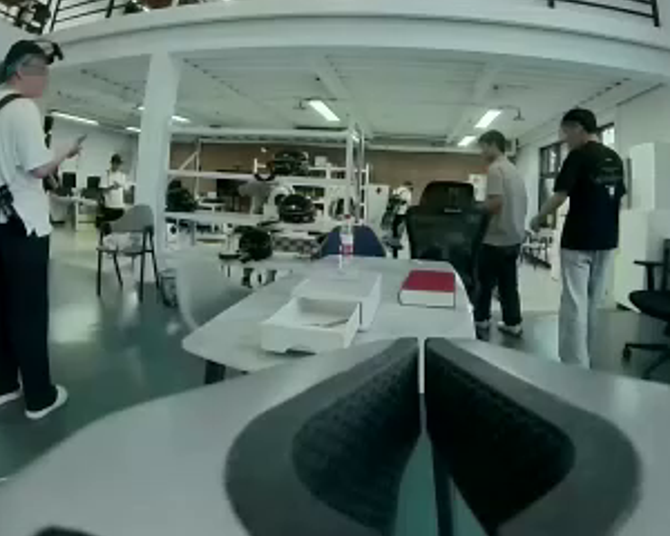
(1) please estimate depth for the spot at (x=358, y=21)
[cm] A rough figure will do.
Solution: ~245 cm
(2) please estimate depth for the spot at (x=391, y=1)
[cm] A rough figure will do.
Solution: ~227 cm
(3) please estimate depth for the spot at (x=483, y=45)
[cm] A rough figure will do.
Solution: ~224 cm
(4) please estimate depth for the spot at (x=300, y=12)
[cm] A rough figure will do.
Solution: ~248 cm
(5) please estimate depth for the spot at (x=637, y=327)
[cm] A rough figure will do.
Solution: ~229 cm
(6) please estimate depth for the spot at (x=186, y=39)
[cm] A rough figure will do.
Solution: ~288 cm
